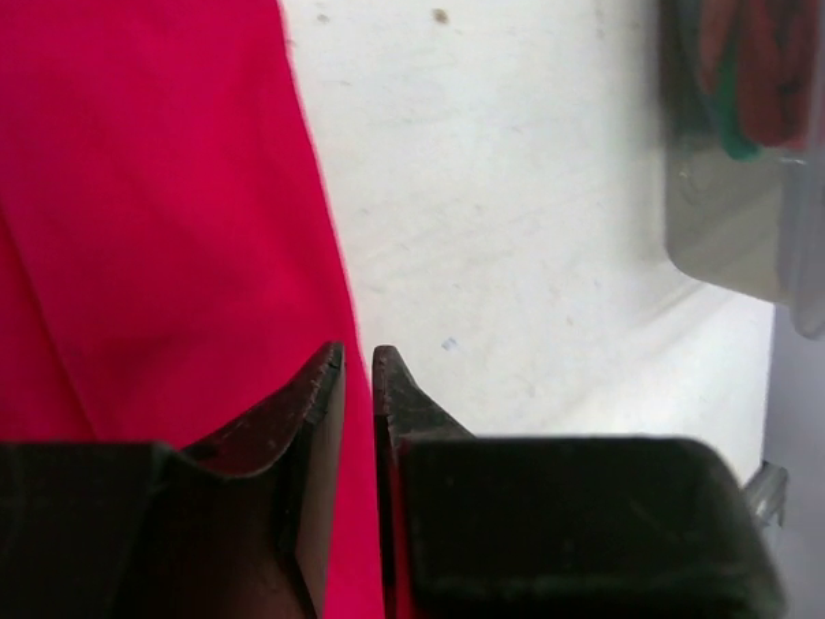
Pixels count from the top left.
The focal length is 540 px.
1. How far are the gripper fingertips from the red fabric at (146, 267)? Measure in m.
Approximately 0.068 meters.
